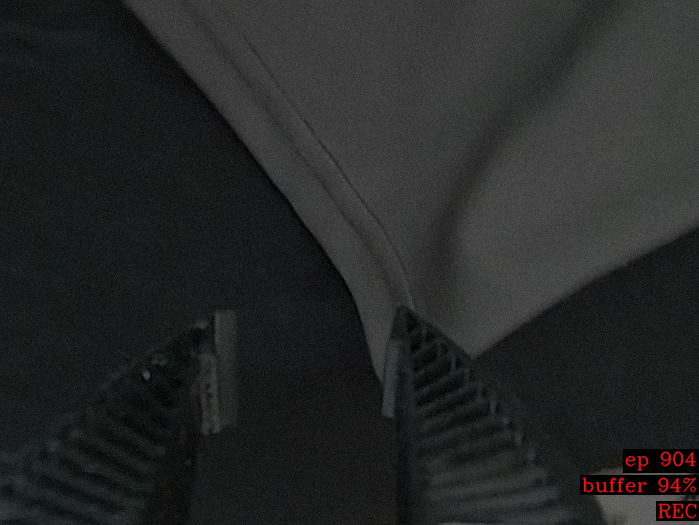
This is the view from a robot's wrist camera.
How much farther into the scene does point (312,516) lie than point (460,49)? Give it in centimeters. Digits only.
4.7
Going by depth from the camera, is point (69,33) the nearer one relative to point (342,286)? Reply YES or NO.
YES
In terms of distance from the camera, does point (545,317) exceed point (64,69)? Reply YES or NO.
YES
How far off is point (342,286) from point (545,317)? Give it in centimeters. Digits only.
6.5
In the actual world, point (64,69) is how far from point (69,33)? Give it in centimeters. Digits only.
1.0
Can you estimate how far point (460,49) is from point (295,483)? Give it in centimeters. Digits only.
14.8
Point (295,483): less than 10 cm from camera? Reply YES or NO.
NO
